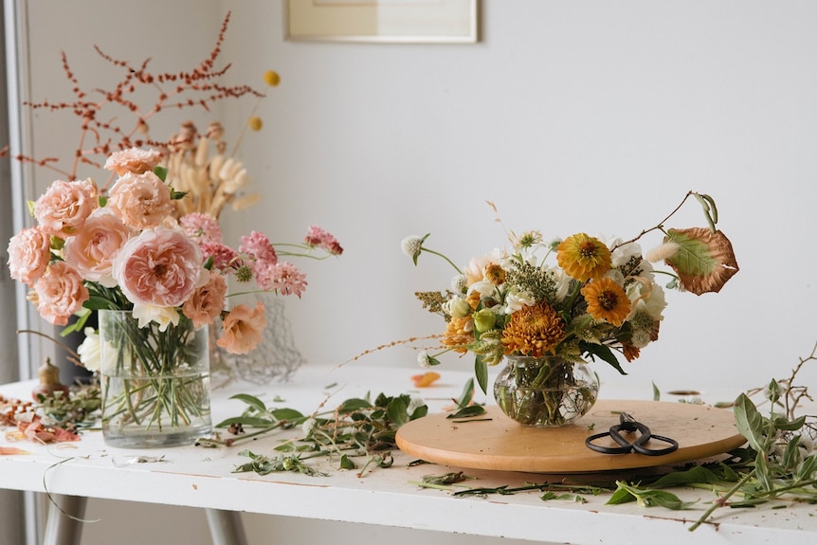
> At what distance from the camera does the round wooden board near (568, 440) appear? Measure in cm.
About 186.4 centimeters
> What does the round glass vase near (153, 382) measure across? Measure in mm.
About 154 millimeters
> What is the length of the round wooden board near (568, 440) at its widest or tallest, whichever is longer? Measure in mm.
About 433 millimeters
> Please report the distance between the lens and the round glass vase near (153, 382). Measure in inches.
About 80.8 inches
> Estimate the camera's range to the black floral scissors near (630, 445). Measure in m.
About 1.791 meters
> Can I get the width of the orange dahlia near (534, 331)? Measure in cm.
About 8.0 centimeters
